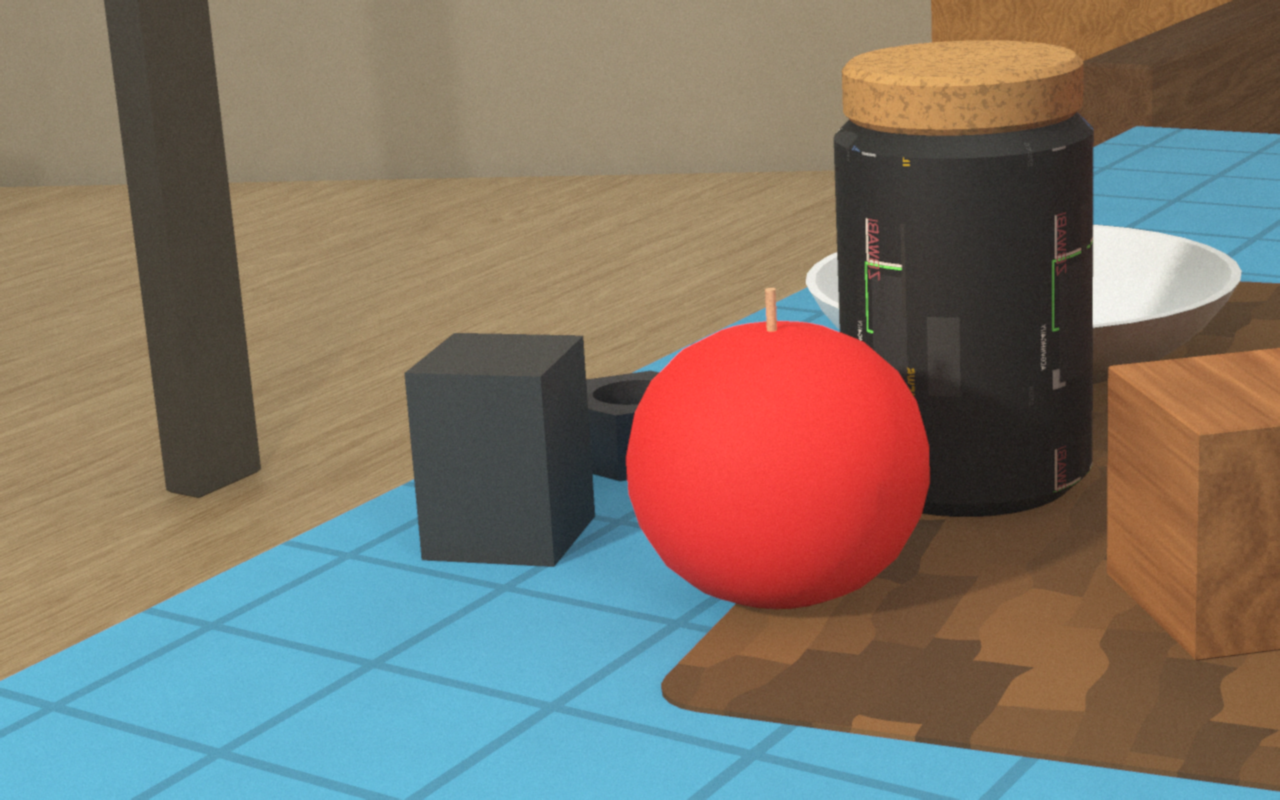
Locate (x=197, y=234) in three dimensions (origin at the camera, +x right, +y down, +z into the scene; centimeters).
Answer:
(-50.3, -18.8, 255.3)

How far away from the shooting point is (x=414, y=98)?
4271mm

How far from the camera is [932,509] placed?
60.4 centimetres

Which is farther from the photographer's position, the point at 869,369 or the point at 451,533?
the point at 451,533

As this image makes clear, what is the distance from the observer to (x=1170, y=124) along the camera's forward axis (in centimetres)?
215.0

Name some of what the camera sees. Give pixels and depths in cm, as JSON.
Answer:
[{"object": "block", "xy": [501, 448], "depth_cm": 58.5}]

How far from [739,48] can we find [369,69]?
711mm

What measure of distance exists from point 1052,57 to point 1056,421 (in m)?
0.096

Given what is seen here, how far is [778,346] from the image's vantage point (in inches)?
20.93

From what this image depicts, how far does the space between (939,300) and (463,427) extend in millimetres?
128

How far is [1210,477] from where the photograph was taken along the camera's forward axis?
496 millimetres

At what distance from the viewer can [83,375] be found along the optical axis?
313.7cm

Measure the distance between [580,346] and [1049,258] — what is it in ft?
0.417

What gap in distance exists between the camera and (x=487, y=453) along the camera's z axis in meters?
0.586

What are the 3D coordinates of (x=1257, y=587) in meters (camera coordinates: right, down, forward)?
(0.139, 0.042, 0.506)

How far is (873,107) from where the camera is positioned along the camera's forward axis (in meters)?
0.581

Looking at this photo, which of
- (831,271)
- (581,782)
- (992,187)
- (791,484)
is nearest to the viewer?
(581,782)

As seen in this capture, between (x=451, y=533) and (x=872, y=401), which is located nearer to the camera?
(x=872, y=401)
